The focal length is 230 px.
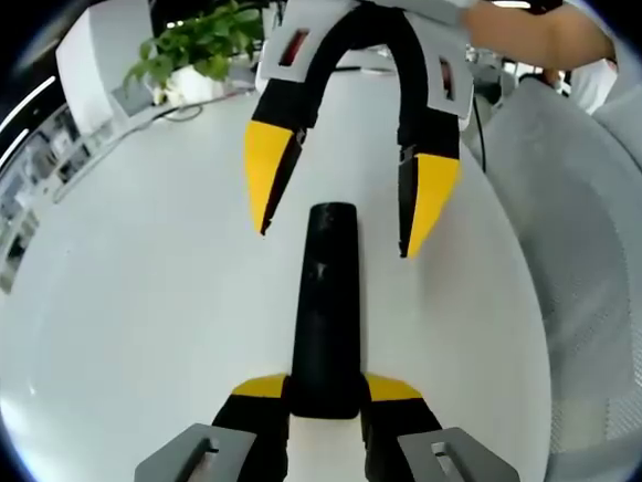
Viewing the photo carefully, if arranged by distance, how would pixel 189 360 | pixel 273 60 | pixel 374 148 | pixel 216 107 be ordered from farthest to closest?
1. pixel 216 107
2. pixel 374 148
3. pixel 189 360
4. pixel 273 60

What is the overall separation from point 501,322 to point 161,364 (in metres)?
0.25

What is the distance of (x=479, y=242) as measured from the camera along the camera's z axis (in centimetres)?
17.5

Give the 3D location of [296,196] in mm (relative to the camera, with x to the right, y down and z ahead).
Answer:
(-23, -42, 219)

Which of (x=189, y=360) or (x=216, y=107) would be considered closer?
(x=189, y=360)

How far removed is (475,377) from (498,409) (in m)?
0.03

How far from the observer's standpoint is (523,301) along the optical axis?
13.5 cm

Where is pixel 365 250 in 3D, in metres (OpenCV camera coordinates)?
(0.033, 0.007, 0.175)

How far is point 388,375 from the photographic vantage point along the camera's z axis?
0.388 feet

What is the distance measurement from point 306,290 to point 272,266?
4.0 centimetres

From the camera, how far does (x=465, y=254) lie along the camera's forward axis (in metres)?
0.17

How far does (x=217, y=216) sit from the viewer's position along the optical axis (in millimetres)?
211

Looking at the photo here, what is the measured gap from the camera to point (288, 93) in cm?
8.5

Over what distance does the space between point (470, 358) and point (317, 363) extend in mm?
100

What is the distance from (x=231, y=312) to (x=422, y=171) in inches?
5.66

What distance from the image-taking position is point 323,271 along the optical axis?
0.15 meters

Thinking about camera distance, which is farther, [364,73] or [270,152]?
[364,73]

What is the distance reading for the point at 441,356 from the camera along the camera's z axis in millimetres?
121

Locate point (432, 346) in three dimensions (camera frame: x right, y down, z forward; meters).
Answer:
(0.071, 0.066, 0.126)

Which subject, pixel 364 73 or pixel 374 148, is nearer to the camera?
pixel 374 148

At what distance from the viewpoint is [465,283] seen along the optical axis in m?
0.15

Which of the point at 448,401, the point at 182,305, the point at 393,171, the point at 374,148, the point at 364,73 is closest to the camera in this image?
the point at 448,401
